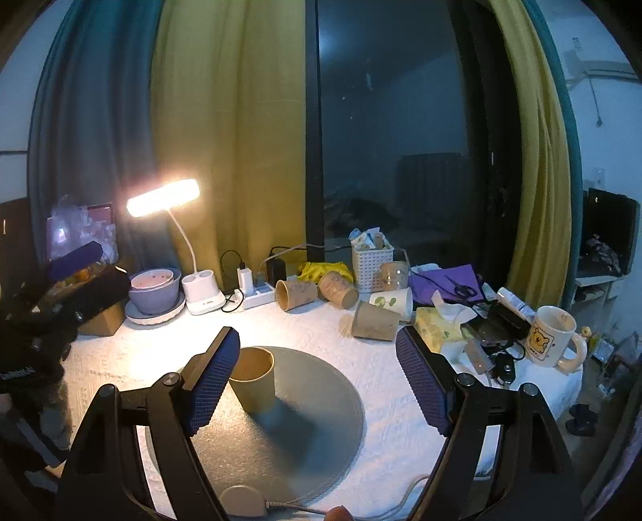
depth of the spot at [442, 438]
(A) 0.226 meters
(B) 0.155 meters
A

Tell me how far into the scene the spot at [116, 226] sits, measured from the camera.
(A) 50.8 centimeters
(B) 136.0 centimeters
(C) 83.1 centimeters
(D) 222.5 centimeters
A

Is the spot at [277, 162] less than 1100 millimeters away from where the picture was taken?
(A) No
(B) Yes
B

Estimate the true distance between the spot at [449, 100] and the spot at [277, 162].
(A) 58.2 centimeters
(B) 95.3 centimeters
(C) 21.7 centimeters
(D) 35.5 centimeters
B

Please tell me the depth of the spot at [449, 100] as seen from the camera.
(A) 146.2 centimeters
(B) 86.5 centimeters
B

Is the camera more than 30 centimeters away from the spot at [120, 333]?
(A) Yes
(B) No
A

